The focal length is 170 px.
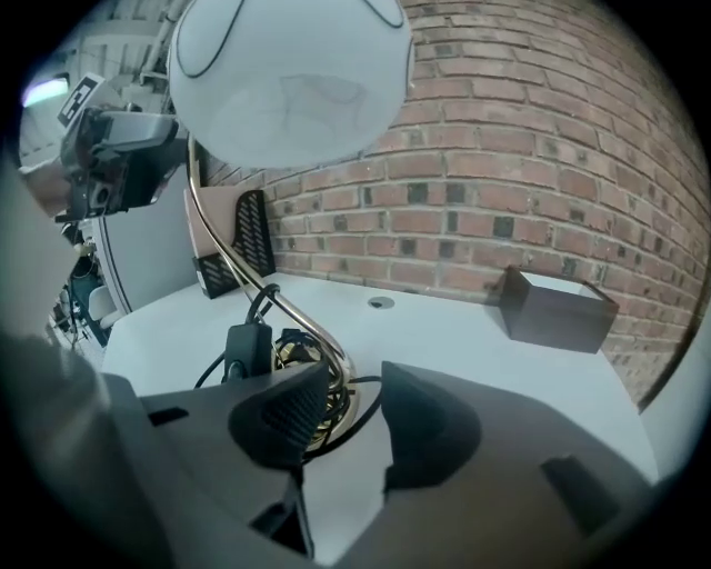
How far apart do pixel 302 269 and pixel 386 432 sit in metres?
0.501

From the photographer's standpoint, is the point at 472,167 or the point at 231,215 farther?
the point at 231,215

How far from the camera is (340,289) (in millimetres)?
441

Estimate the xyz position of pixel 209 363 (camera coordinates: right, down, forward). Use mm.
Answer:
(-237, 131, 202)

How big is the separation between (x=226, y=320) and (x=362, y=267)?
1.167 feet

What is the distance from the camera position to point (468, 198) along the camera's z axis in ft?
0.900

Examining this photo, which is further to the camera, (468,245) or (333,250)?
(333,250)

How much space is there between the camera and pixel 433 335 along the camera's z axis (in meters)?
0.258

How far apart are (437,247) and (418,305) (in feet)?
0.432

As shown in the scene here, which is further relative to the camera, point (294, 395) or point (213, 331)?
point (213, 331)

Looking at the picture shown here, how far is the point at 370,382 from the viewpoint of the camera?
0.190 m

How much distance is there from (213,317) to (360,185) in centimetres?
47.3

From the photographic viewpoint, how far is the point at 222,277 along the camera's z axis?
0.429 meters

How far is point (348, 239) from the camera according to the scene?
0.429 m

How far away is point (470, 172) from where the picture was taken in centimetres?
25.3

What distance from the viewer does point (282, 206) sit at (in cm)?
48.5

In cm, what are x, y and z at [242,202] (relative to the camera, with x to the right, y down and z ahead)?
(-36.6, -25.7, 44.8)
